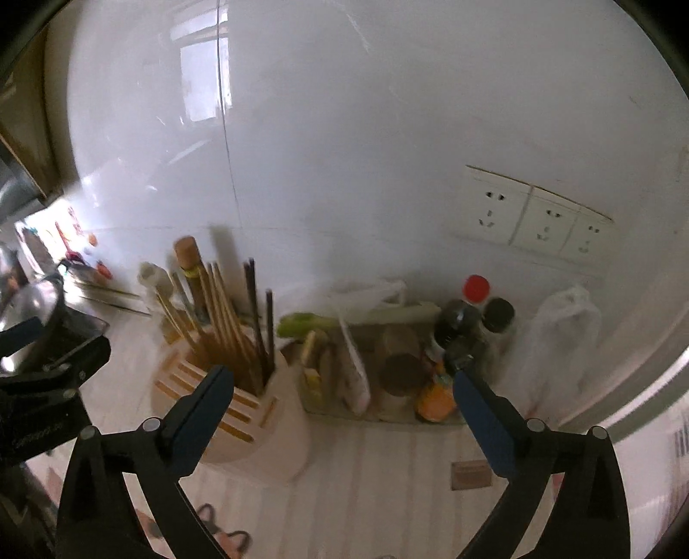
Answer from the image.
Q1. What's the camera depth reading for the holder at (275, 430)? No need to be exact.
A1. Approximately 19 centimetres.

Q2. What is the distance between the holder at (275, 430) and the red-capped bottle at (473, 296), measured point to point? No need to be exact.
A2. Approximately 25 centimetres.

Q3. closer to camera: the point at (411, 156) or the red-capped bottle at (473, 296)?
A3. The point at (411, 156).

Q4. Estimate the distance between the camera and the point at (302, 143). No need to be exact.
A4. Approximately 25 centimetres.

Q5. Let me check the distance from the point at (189, 410) to the point at (362, 114). No need to be exact.
A5. Approximately 27 centimetres.

